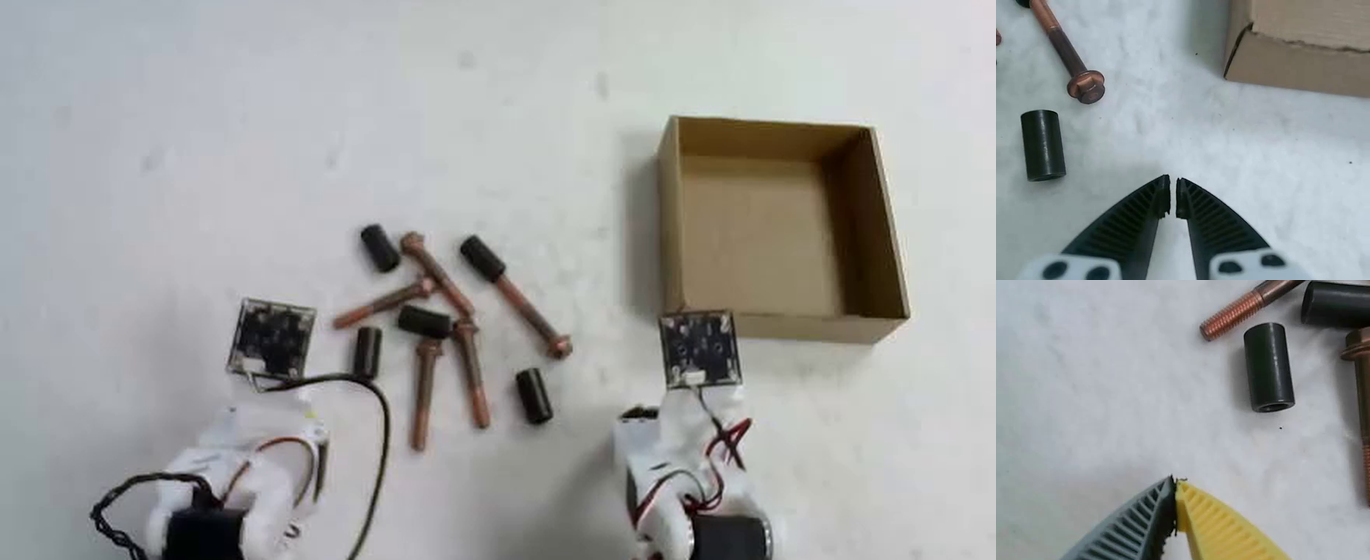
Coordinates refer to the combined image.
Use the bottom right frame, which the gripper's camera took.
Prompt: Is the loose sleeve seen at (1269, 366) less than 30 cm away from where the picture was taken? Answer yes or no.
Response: Yes

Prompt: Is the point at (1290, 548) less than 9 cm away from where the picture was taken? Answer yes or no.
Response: No

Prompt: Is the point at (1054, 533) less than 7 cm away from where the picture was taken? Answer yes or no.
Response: No

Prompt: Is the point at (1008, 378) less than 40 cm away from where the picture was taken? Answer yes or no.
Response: Yes

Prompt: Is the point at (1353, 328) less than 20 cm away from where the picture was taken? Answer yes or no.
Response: Yes

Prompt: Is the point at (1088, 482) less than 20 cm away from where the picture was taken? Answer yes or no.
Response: Yes

